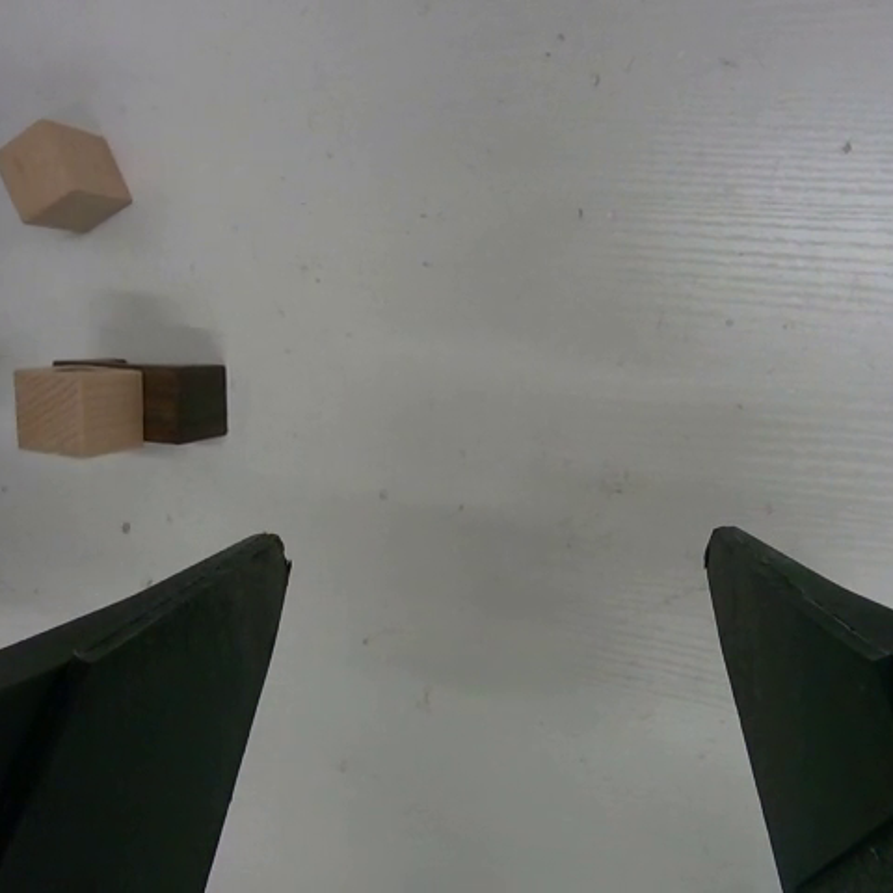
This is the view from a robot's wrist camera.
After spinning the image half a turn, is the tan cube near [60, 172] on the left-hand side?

no

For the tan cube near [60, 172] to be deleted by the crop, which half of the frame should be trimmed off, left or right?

left

